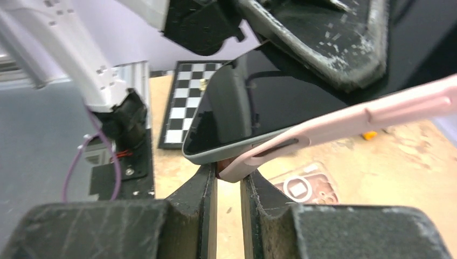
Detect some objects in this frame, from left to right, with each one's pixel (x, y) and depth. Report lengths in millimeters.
1. black and white checkerboard: [185, 93], 622 mm
2. clear phone case: [311, 183], 489 mm

